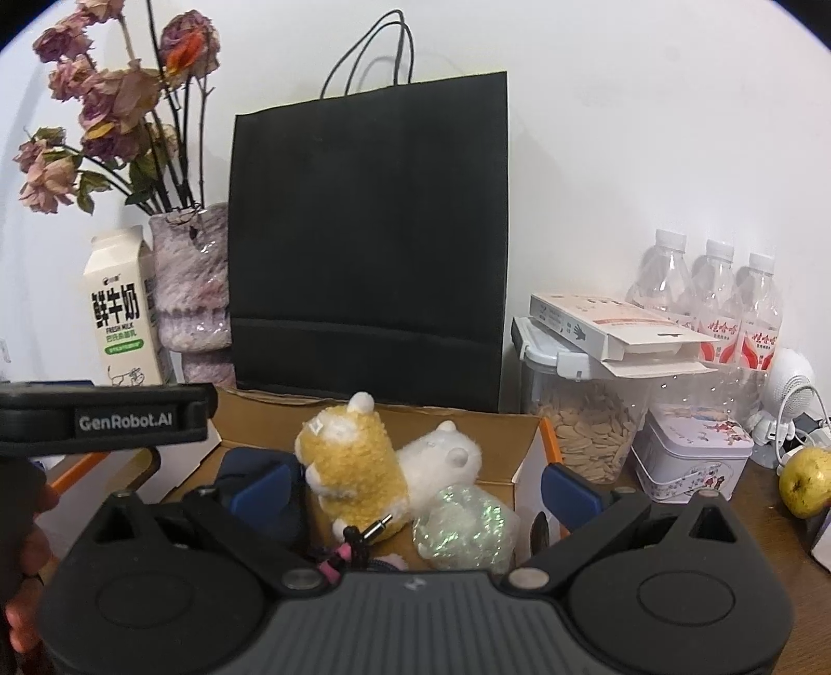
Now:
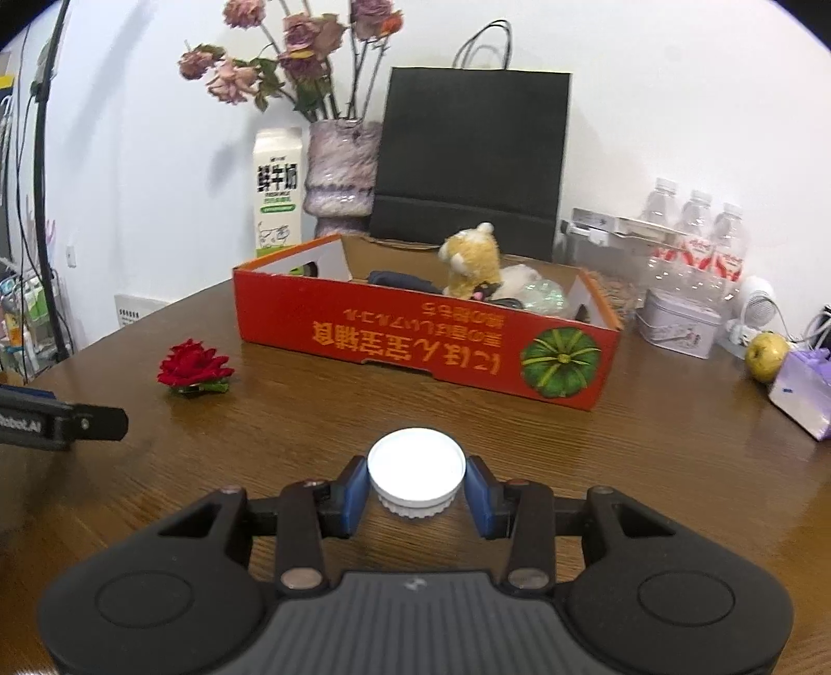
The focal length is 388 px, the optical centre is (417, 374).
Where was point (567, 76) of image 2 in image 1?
[501, 76]
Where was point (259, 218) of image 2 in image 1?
[106, 361]
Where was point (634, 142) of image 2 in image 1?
[618, 174]
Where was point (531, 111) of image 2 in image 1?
[442, 151]
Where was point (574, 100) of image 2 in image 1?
[516, 119]
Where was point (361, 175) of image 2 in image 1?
[211, 290]
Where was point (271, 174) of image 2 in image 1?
[107, 302]
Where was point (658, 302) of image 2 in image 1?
[666, 443]
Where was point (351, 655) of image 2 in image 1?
on the gripper
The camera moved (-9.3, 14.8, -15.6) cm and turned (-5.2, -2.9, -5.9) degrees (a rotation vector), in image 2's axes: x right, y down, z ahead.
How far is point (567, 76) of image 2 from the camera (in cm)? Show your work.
Match in image 1: (501, 76)
Lens distortion: too large to triangulate
Depth: about 33.2 cm
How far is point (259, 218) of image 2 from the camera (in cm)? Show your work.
Match in image 1: (106, 361)
Lens distortion: too large to triangulate
Depth: about 49.5 cm
